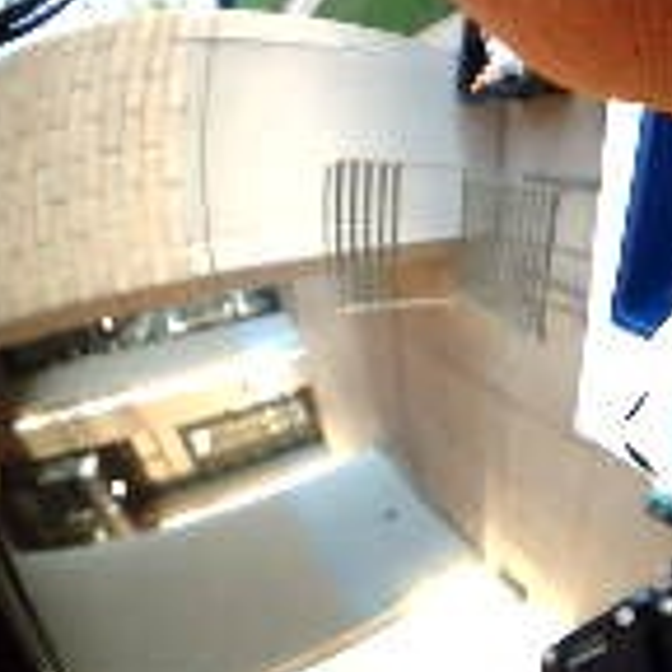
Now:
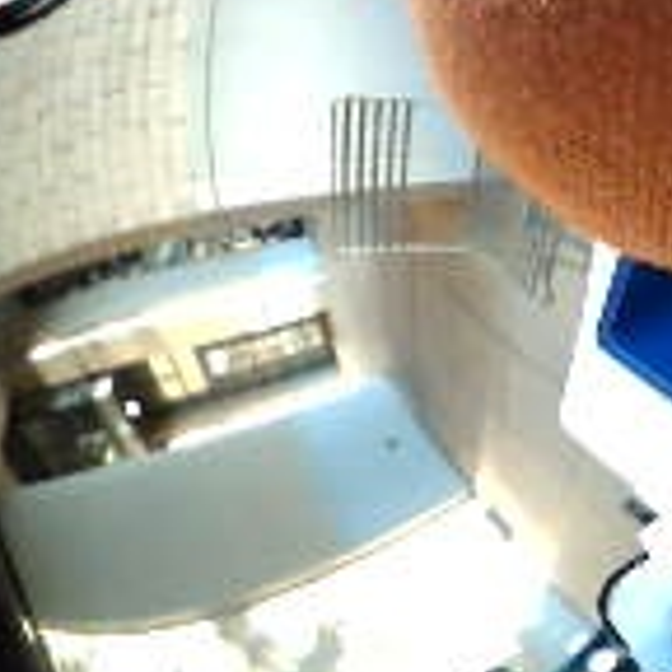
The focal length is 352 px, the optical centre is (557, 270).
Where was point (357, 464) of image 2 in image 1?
[356, 538]
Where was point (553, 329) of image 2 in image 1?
[550, 370]
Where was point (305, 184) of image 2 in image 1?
[300, 247]
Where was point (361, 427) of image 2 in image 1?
[357, 500]
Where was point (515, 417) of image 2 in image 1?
[516, 468]
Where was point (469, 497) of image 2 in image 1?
[477, 561]
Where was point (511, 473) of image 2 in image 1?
[517, 528]
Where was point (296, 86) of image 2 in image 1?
[289, 152]
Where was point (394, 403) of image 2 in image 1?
[389, 475]
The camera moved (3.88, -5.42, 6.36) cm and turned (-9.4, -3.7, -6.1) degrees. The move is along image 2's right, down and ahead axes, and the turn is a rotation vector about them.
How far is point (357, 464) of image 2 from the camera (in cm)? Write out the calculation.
Same point in image 1: (356, 538)
Lens distortion: too large to triangulate
Depth by eye: about 294.2 cm
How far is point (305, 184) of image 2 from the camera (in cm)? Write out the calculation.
Same point in image 1: (300, 247)
Lens distortion: too large to triangulate
Depth by eye: about 93.6 cm
